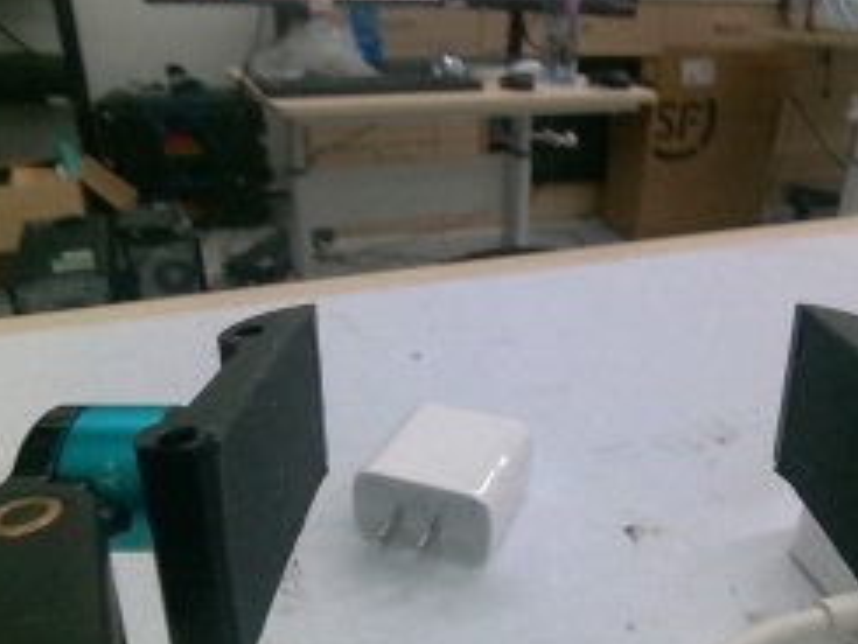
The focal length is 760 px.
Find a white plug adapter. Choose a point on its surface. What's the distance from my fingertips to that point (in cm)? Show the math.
Where the fingertips would meet: at (555, 363), depth: about 11.2 cm
White plug adapter: at (439, 488), depth: about 23.5 cm
Ahead = object depth - fingertip depth = 23.5 - 11.2 = 12.3 cm
Right of the fingertips: about -2.5 cm
Down from the fingertips: about 4.1 cm
Straight-line distance = sqrt(ahead^2 + right^2 + down^2) = sqrt(12.3^2 + (-2.5)^2 + 4.1^2) = 13.2 cm
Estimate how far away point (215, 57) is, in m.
2.823
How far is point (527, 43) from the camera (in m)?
2.011
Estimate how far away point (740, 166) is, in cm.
279.0
